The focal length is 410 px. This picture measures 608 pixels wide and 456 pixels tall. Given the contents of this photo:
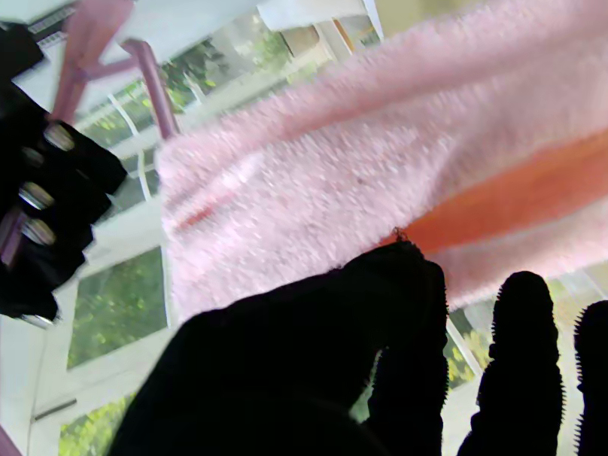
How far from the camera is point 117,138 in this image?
1.106 metres

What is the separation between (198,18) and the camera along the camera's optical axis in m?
0.872

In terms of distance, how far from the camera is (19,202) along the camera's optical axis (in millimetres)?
241

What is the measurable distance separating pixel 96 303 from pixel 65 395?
6.70 inches

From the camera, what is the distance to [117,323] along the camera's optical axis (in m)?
0.758

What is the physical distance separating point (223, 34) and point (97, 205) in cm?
79.2

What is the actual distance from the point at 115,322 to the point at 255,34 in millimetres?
665

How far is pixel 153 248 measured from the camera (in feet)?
2.811

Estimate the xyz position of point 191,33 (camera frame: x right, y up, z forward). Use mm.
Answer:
(-228, 401, 888)

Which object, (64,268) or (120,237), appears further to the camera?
(120,237)

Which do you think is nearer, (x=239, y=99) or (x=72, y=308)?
(x=72, y=308)

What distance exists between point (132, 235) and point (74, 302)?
0.166 meters

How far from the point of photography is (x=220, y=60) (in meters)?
0.971

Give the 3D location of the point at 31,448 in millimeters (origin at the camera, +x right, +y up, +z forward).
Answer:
(-390, -319, 631)

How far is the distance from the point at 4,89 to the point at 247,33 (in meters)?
0.856

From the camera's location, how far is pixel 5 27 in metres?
0.178

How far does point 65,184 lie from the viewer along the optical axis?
10.05 inches

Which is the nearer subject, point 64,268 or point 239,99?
point 64,268

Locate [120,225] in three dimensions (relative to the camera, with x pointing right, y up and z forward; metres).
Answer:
(-0.387, 0.005, 0.931)

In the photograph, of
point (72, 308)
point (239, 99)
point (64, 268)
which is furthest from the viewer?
point (239, 99)

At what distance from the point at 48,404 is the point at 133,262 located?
273 mm

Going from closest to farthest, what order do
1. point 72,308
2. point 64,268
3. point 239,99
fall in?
1. point 64,268
2. point 72,308
3. point 239,99

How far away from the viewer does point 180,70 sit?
3.215ft
